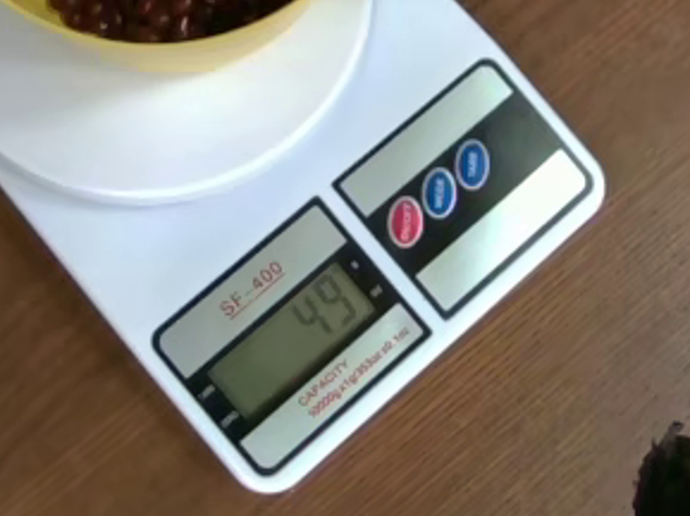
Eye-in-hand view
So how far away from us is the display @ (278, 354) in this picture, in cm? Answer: 23.6
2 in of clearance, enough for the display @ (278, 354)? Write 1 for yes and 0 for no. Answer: 1
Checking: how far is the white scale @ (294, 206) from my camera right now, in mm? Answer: 242
